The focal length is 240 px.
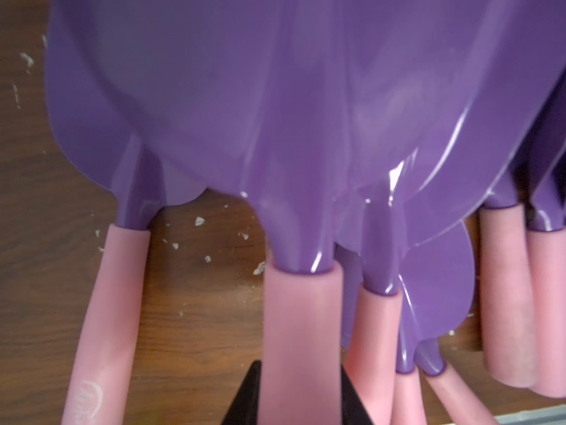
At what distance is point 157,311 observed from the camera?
14.2 cm

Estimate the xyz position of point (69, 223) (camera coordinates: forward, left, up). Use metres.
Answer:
(0.129, 0.111, -0.006)

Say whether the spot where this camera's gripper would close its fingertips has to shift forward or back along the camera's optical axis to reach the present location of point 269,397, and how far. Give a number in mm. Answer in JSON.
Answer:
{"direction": "back", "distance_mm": 40}

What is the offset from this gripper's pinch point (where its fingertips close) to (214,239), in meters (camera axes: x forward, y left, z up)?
(0.040, 0.042, 0.040)

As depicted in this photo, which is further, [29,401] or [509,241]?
[29,401]

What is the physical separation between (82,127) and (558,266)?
24.4cm

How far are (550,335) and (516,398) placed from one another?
8.5 centimetres

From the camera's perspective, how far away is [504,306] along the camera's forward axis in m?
0.126

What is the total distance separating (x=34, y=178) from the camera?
12.3 centimetres

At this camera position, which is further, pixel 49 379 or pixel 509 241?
pixel 49 379

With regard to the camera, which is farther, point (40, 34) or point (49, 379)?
point (49, 379)

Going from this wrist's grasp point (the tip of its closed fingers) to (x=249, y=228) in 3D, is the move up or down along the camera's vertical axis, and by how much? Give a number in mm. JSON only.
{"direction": "up", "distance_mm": 46}

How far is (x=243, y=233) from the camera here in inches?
5.24

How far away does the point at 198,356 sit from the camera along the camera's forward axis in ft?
0.492

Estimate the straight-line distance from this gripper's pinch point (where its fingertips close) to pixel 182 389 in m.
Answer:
0.109

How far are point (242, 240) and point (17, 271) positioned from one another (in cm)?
12.2

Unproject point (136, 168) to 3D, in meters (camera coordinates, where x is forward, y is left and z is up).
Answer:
(0.113, 0.067, 0.018)

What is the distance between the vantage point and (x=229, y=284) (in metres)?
0.139

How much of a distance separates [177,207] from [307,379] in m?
0.105

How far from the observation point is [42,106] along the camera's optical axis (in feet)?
0.383

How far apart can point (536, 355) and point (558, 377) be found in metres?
0.021

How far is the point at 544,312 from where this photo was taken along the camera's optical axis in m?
0.129

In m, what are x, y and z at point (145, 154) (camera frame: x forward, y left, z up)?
(0.112, 0.062, 0.024)

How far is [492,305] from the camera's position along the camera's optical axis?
130 millimetres
